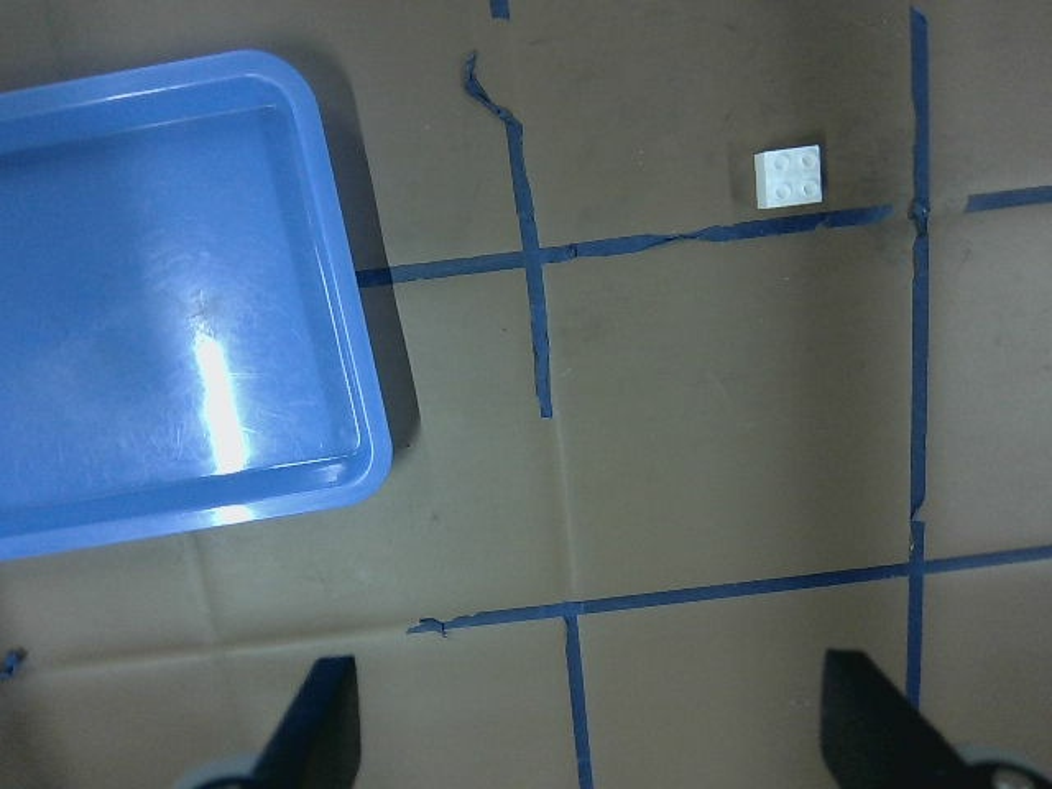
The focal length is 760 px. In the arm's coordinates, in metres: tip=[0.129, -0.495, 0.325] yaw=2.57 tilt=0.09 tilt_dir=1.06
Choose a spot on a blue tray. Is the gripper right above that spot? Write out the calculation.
Blue tray: at (188, 373)
Going straight down, the gripper lands at: (546, 389)
Error right in the image ≈ -0.225 m
Error up in the image ≈ 0.015 m
Image right, in the arm's axes = (cos(yaw), sin(yaw)) = (cos(2.57), sin(2.57)) = (-0.841, 0.541)
Image up, in the arm's axes = (-sin(yaw), cos(yaw)) = (-0.541, -0.841)
Move = error right · image right + error up · image up = -0.225 · (-0.841, 0.541) + 0.015 · (-0.541, -0.841) = (0.181, -0.134) m
Goal = tip + move = (0.129, -0.495) + (0.181, -0.134) = (0.310, -0.629) m
Distance to move = √(0.181² + (-0.134)²) = 0.225 m
Lined up (within 0.02 m)? 0.225 ≥ 0.02, so no
